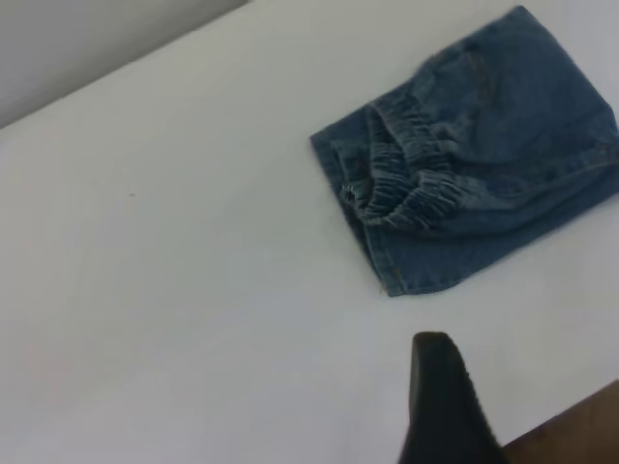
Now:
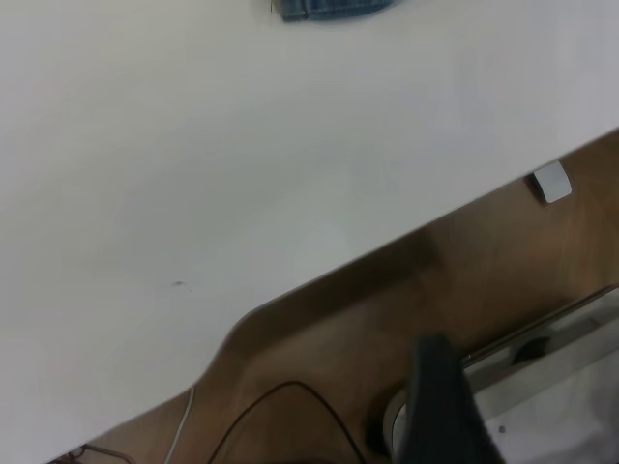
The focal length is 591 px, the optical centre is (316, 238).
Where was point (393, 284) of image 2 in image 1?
out of view
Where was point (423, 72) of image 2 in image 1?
[507, 349]
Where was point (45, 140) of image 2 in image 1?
[236, 412]
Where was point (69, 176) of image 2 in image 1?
[253, 439]
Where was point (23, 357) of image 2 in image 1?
out of view
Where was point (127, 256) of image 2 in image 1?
out of view
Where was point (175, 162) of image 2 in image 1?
[327, 426]
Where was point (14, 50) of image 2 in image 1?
[212, 344]
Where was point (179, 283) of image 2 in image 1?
out of view
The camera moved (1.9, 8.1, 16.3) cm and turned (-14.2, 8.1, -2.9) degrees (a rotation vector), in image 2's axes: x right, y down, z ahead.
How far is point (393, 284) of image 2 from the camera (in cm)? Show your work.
Match in image 1: out of view, so can't triangulate
Estimated depth ≈ 120.0 cm
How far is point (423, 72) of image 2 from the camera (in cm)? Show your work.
Match in image 1: (507, 349)
Lens distortion: small
Without the rotation = (507, 349) rotated by (14.2, -8.1, 2.9) degrees = (414, 207)
Shift in y = 207 − 72 = 135 px
Pixels from centre = 207 − 238 = -31 px
Depth = (focal length × move down − pixels from centre × move ahead) ÷ shift = (591 × 8.1 − (-31) × 16.3) ÷ 135 = (4787.1 − (-505.3)) ÷ 135 = 5292.4 ÷ 135 = 39.2 cm
